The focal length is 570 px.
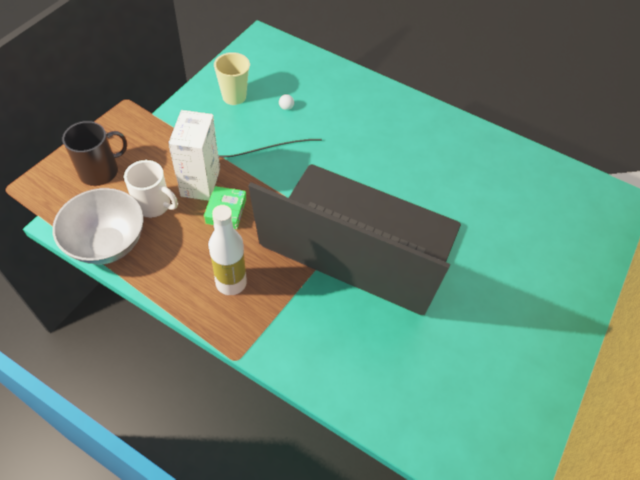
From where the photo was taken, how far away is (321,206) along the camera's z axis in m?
1.226

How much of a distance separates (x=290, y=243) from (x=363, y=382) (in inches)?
11.46

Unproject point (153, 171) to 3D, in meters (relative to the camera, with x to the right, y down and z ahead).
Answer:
(-0.347, -0.143, 1.183)

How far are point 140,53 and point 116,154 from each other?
23.60 inches

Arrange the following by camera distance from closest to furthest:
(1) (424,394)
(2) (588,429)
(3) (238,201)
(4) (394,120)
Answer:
(2) (588,429) → (1) (424,394) → (3) (238,201) → (4) (394,120)

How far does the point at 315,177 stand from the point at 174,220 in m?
0.320

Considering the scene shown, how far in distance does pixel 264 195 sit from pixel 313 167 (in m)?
0.331

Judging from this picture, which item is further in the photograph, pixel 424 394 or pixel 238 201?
pixel 238 201

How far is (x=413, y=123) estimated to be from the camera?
1.400 meters

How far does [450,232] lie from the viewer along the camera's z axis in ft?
3.972

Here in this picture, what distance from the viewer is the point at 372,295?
113.2 centimetres

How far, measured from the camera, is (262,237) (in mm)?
1133

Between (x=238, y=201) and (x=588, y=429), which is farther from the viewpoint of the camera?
(x=238, y=201)

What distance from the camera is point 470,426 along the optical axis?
1002mm

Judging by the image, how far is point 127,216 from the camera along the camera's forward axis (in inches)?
46.01

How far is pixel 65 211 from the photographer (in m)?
1.122

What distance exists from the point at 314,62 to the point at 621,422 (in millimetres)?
1088

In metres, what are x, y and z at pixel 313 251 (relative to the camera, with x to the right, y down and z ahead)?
(-0.013, 0.022, 1.081)

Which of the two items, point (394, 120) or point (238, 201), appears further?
point (394, 120)

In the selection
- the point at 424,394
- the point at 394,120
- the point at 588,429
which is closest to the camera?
the point at 588,429

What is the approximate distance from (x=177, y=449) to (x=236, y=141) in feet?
3.411

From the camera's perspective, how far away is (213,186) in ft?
4.079

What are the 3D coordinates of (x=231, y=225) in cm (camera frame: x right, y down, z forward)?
(-14.9, -2.4, 95.7)
